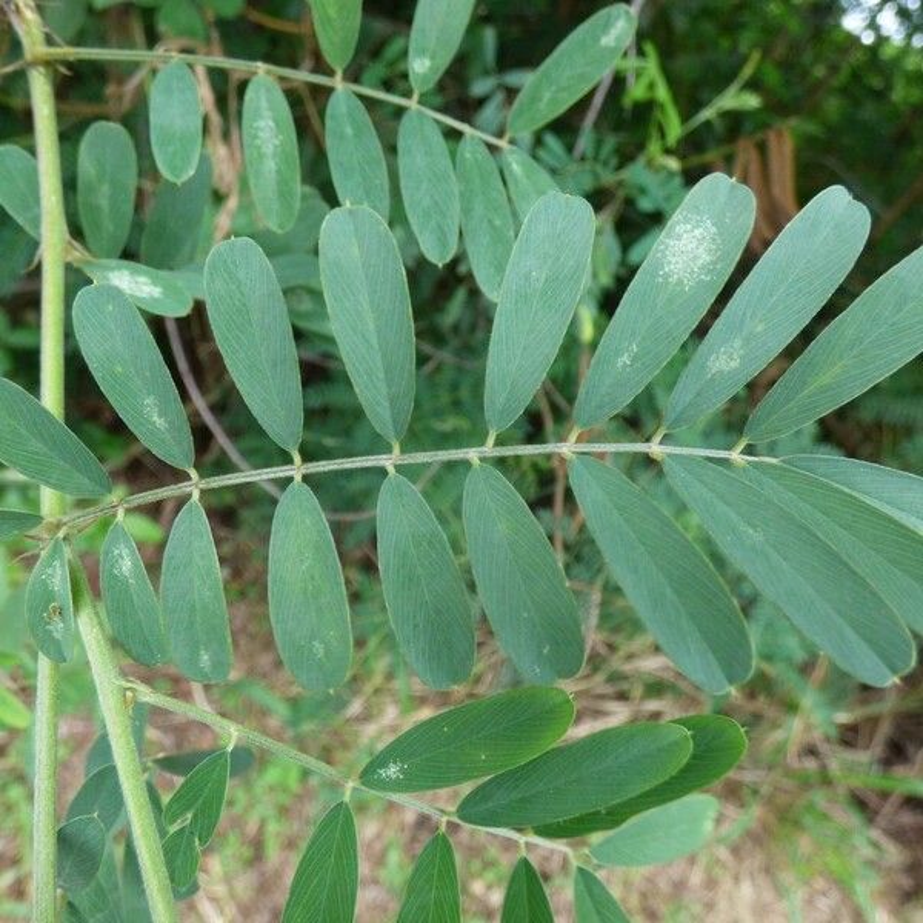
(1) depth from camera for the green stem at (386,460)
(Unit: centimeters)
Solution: Roughly 22.6 centimeters.
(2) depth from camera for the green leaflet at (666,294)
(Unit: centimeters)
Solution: Roughly 21.6 centimeters.
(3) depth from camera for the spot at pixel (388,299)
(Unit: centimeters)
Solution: Roughly 22.1 centimeters.
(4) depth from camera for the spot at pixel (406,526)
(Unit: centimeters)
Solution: Roughly 22.6 centimeters.
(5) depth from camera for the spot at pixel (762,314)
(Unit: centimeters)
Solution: Roughly 21.4 centimeters.
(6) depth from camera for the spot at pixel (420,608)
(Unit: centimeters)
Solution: Roughly 22.1 centimeters.
